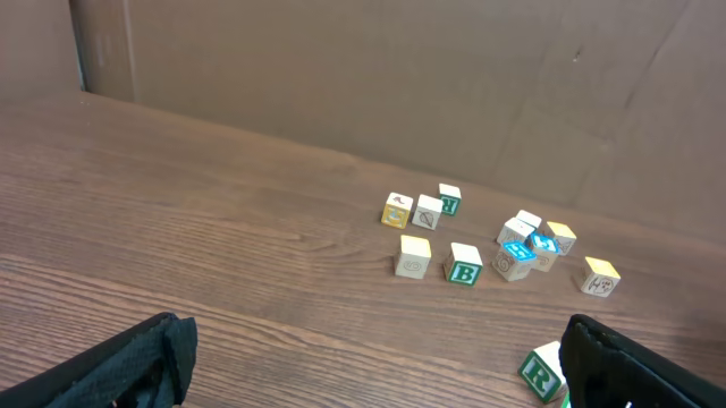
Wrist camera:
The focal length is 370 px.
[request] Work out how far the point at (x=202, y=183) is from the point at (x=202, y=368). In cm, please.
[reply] About 26.4 cm, straight-line.
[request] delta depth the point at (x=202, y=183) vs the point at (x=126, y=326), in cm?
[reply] 19.0 cm farther.
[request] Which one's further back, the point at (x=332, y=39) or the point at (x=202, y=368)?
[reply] The point at (x=332, y=39) is deeper.
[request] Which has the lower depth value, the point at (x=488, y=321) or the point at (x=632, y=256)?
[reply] The point at (x=488, y=321) is closer to the camera.
